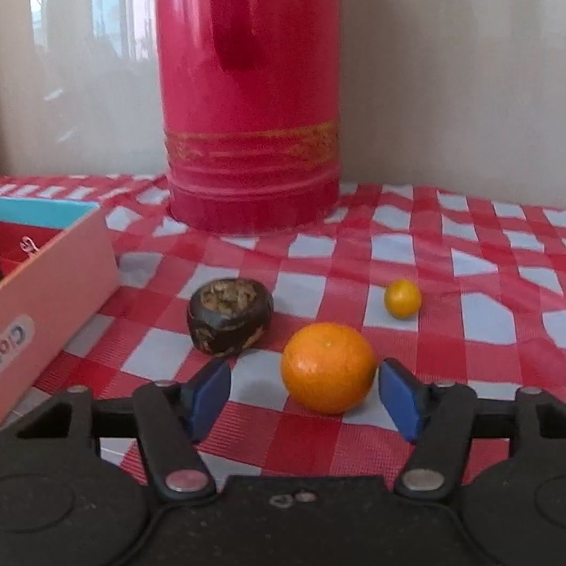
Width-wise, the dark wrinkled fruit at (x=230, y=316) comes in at 4.2 cm.
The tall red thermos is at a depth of 23.3 cm.
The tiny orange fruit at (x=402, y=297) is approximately 2.1 cm in width.
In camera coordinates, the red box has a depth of 14.4 cm.
